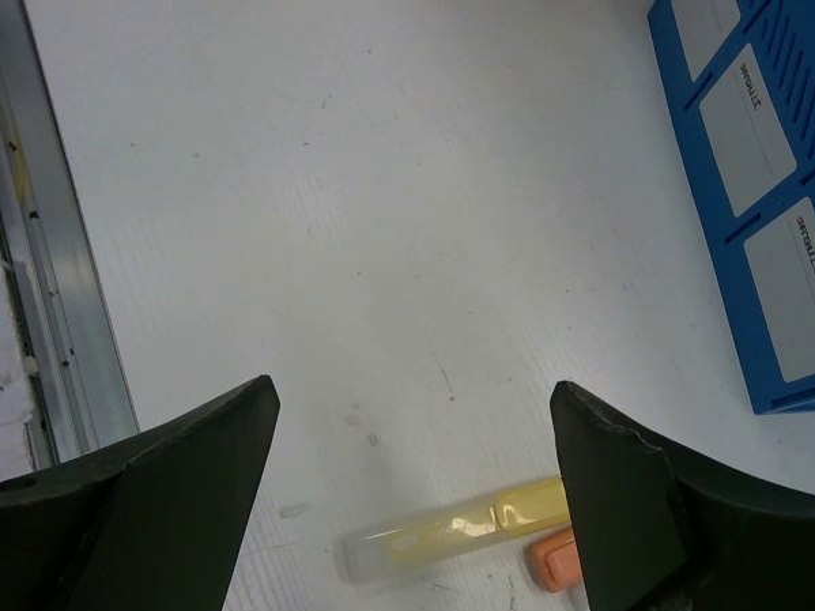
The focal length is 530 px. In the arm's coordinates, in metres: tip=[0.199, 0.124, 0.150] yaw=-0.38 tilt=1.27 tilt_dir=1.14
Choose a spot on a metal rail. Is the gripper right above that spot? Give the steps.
Metal rail: at (61, 313)
Going straight down, the gripper lands at: (382, 462)
Error right in the image ≈ -0.176 m
Error up in the image ≈ 0.075 m
Image right, in the arm's axes = (cos(yaw), sin(yaw)) = (cos(-0.38), sin(-0.38)) = (0.929, -0.371)
Image up, in the arm's axes = (-sin(yaw), cos(yaw)) = (0.371, 0.929)
Move = error right * image right + error up * image up = -0.176 * (0.929, -0.371) + 0.075 * (0.371, 0.929) = (-0.136, 0.135) m
New position = tip + move = (0.199, 0.124) + (-0.136, 0.135) = (0.063, 0.259) m
Distance to move = sqrt((-0.136)^2 + 0.135^2) = 0.192 m
Lined up (within 0.02 m)? 0.192 >= 0.02, so no
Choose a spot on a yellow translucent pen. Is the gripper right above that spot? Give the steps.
Yellow translucent pen: at (456, 532)
Going straight down, the gripper lands at: (382, 462)
Error right in the image ≈ 0.036 m
Error up in the image ≈ -0.034 m
Image right, in the arm's axes = (cos(yaw), sin(yaw)) = (cos(-0.38), sin(-0.38)) = (0.929, -0.371)
Image up, in the arm's axes = (-sin(yaw), cos(yaw)) = (0.371, 0.929)
Move = error right * image right + error up * image up = 0.036 * (0.929, -0.371) + (-0.034) * (0.371, 0.929) = (0.021, -0.045) m
New position = tip + move = (0.199, 0.124) + (0.021, -0.045) = (0.220, 0.079) m
Distance to move = sqrt(0.021^2 + (-0.045)^2) = 0.050 m
Lined up (within 0.02 m)? 0.050 >= 0.02, so no
